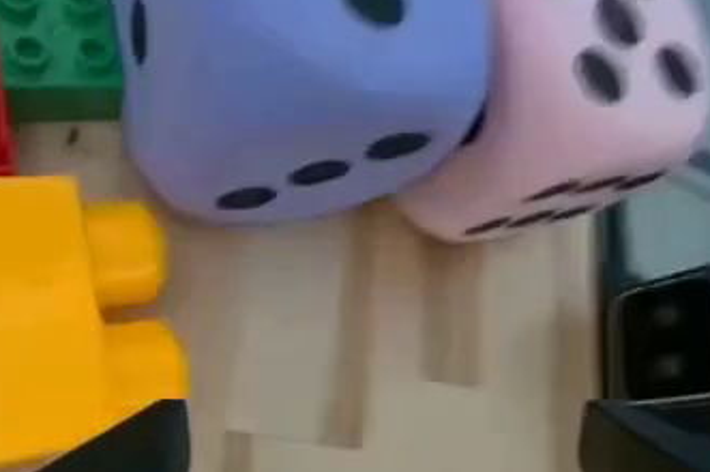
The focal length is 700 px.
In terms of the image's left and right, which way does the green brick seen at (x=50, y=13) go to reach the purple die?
right
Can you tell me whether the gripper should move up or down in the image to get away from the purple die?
down
